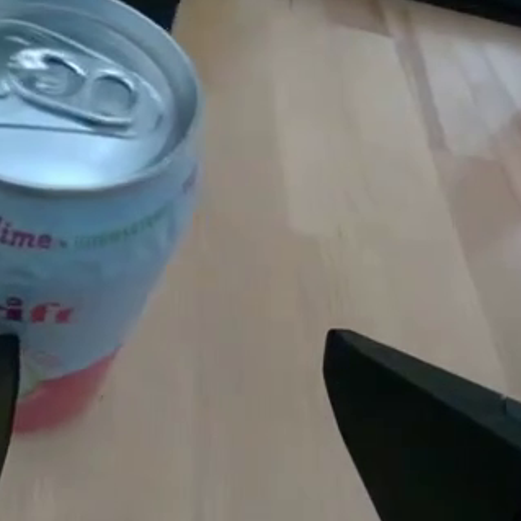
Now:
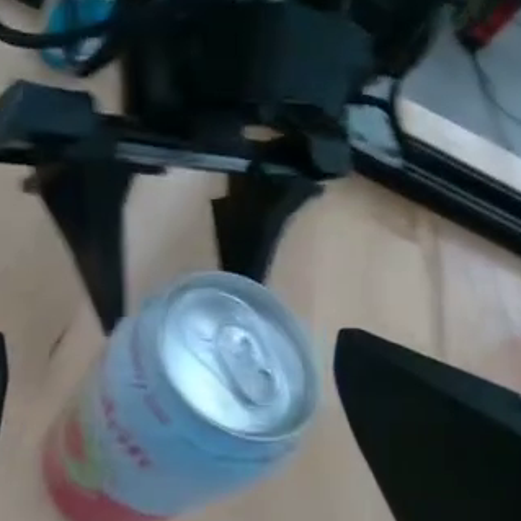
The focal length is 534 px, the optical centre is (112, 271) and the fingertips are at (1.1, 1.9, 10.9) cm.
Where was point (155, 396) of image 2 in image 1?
[4, 223]
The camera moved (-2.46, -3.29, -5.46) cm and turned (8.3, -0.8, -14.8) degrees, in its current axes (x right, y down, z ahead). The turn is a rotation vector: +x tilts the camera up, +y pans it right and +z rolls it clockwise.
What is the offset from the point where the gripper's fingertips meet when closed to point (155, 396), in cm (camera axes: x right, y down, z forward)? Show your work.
Same point in image 1: (4, 223)
Lens distortion: small
Without the rotation = (4, 223) rotated by (-8.3, 0.8, 14.8) degrees = (18, 275)
Shift in x = 18 − 155 = -137 px
Pixels from centre = 18 − 112 = -94 px
Depth = (focal length × move right − pixels from centre × move ahead) ÷ shift = (534 × (-2.46) − (-94) × (-5.46)) ÷ (-137) = (-1313.64 − 513.24) ÷ (-137) = -1826.88 ÷ (-137) = 13.3 cm
Right of the camera = (x − centre x) × depth ÷ focal length = (155 − 112) × 13.3 ÷ 534 = 1.1 cm
Down from the camera = (y − centre y) × depth ÷ focal length = (396 − 271) × 13.3 ÷ 534 = 3.1 cm
From the fingertips = (right, down, depth) − fingertips = (1.1, 3.1, 13.3) − (1.1, 1.9, 10.9) = (0.0, 1.2, 2.4) cm
If I closed now, would that point be between the fingertips? no
